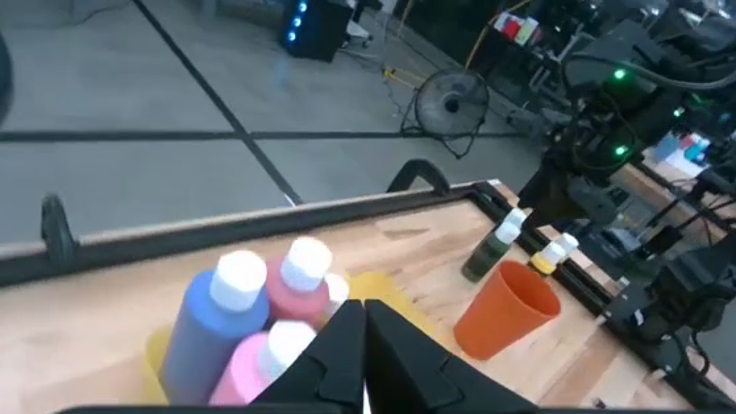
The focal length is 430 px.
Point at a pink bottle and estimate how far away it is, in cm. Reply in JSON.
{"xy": [269, 351], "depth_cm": 20.8}
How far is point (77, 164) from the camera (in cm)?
174.7
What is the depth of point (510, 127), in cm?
463.5
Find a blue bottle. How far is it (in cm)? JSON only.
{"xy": [221, 315], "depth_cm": 23.6}
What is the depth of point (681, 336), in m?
0.677
